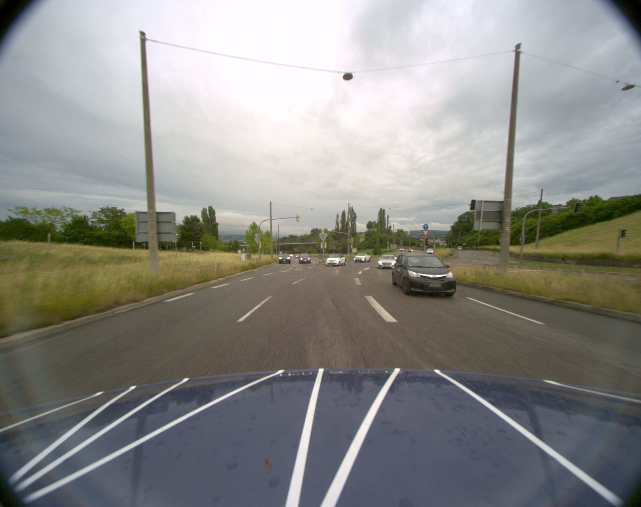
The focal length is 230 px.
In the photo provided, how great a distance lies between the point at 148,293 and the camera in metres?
8.09

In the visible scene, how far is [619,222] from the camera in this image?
3616 cm

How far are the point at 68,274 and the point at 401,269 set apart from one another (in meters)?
13.6

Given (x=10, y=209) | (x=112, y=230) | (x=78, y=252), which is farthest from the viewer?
(x=112, y=230)

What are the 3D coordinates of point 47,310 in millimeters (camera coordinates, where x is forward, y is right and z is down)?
(5451, -6645, 1306)

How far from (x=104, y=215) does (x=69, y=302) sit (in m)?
71.7

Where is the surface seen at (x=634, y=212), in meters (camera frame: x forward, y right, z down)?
(39.19, 54.39, -7.49)

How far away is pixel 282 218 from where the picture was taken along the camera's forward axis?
2817 centimetres

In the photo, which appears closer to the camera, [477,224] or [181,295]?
[181,295]

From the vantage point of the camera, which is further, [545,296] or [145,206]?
[145,206]

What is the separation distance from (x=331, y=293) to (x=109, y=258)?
24483 millimetres

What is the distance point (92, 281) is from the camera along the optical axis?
29.1 ft

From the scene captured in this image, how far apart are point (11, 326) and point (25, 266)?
13.3m

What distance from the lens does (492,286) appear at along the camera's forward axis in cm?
1009

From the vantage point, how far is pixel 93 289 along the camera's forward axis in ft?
22.6

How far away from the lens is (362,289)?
1025 centimetres

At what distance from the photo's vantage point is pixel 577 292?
7.58 meters

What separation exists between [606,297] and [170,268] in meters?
19.3

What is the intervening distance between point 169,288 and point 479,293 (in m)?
13.3

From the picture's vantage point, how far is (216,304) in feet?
25.3

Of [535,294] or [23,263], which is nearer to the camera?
[535,294]

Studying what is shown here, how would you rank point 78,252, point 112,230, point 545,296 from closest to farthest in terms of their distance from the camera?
point 545,296 → point 78,252 → point 112,230

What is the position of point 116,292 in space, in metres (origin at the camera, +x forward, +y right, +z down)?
(7.59, -6.92, 1.22)
